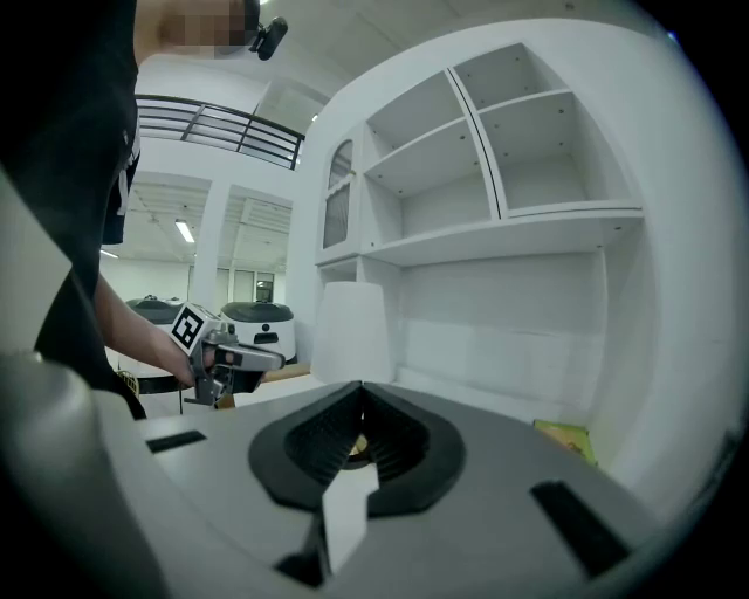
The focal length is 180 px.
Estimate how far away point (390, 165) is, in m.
0.531
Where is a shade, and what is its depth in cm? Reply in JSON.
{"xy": [352, 331], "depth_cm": 28.4}
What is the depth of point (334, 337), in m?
0.285
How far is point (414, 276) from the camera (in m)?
0.701
